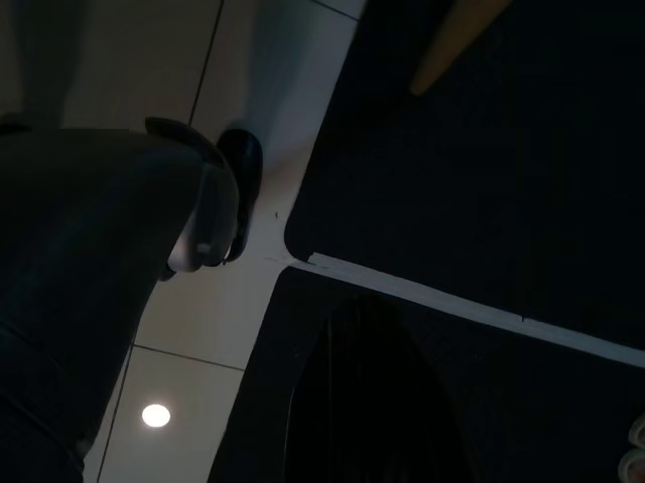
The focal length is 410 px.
1. Distance of the spot at [174, 382] from the lens?
68.9 cm
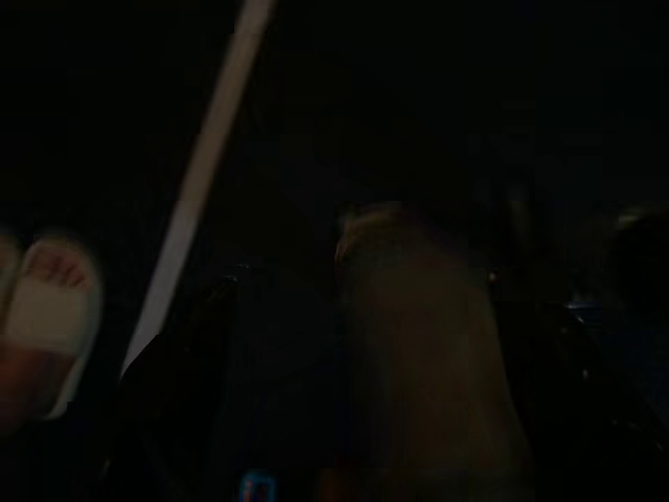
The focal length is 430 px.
2. Distance of the spot at [256, 110] from the lens?
60.9 cm
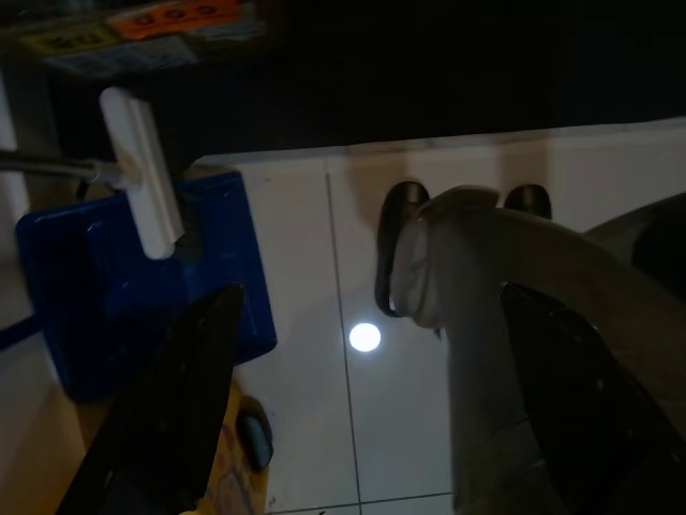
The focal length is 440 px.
3. Distance of the spot at [78, 391] from the lens?
57.2 cm
